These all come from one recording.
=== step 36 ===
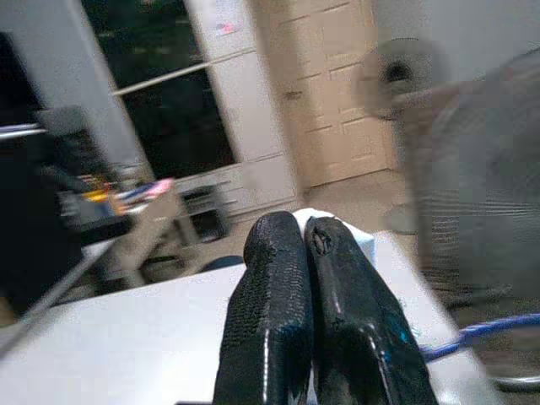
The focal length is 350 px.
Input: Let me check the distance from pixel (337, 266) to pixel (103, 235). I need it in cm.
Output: 99.0 cm
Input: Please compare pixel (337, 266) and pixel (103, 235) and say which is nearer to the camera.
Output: Pixel (337, 266)
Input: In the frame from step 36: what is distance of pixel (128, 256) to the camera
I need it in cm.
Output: 98.8 cm
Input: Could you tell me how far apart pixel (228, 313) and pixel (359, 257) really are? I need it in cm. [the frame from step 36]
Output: 2.9 cm
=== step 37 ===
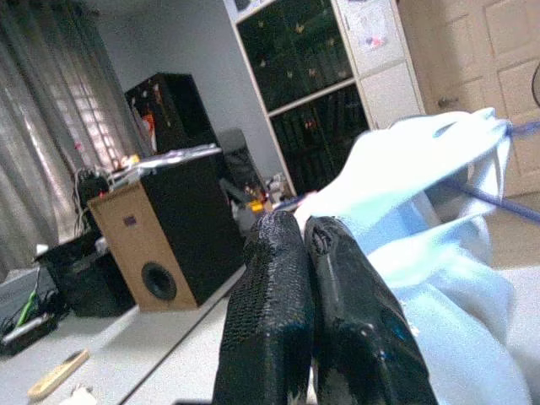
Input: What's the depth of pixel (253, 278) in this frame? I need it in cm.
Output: 6.6 cm
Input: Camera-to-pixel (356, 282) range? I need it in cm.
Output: 6.4 cm
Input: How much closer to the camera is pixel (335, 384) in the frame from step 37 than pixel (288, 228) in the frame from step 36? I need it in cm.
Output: 2.1 cm
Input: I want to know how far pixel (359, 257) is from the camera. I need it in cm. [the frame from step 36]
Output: 7.1 cm
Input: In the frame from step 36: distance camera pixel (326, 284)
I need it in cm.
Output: 6.5 cm
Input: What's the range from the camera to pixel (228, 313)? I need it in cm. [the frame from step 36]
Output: 6.6 cm
